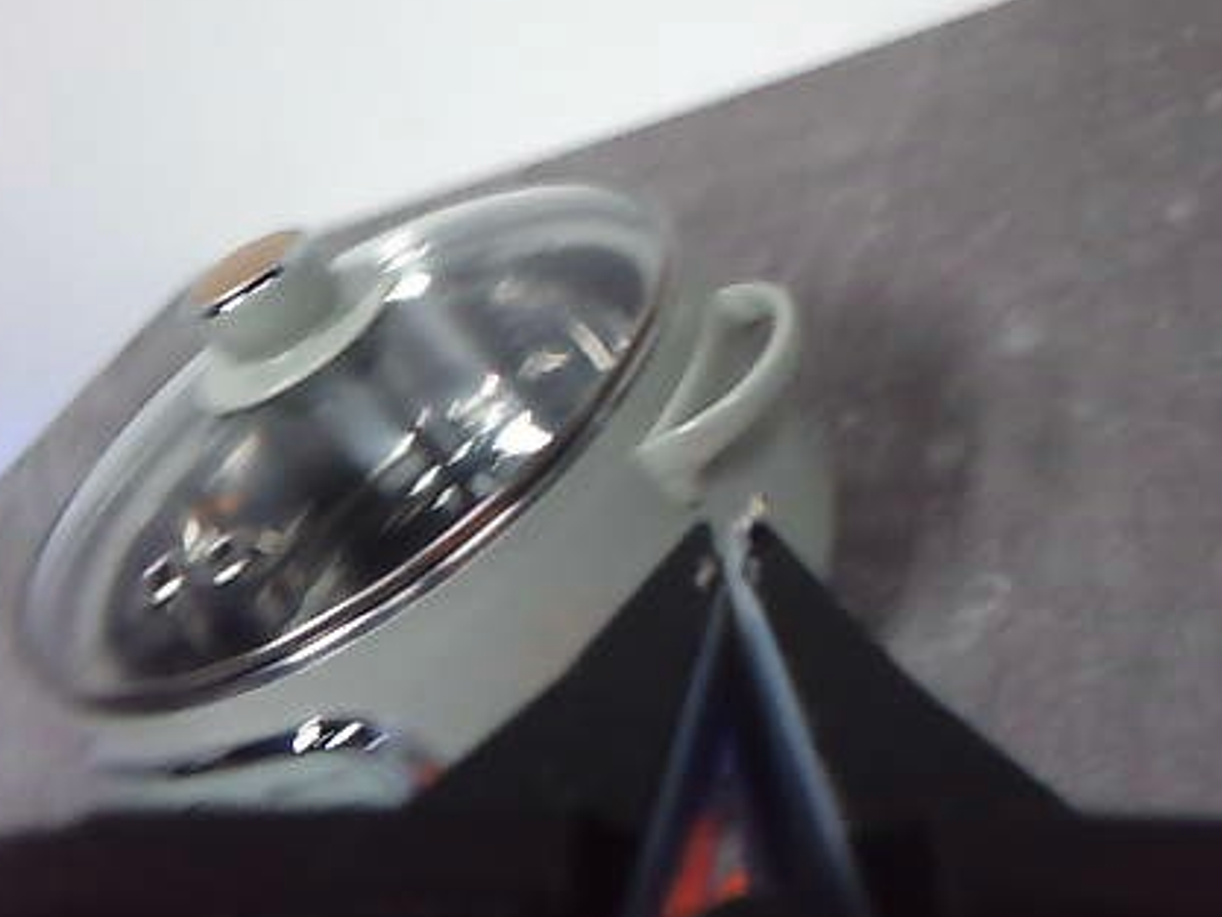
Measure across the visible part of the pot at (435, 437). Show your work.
Physical size ≈ 24.2 cm
Opposite edges: (42, 673), (764, 284)
Size in the image = √((764 − 42)² + (673 − 284)²) = 820 px
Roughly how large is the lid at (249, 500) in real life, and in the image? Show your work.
Physical size ≈ 22.5 cm
Opposite edges: (63, 687), (562, 187)
Size in the image = √((562 − 63)² + (687 − 187)²) = 706 px
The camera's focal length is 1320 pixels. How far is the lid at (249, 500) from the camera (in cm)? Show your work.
Depth = focal length × physical size / size in the image = 1320 × 22.5 / 706 = 42.1 cm
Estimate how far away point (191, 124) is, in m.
1.038
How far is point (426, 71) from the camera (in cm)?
95.4
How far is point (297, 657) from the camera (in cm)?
32.9
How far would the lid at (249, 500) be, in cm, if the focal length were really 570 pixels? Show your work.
Depth = focal length × physical size / size in the image = 570 × 22.5 / 706 = 18.2 cm
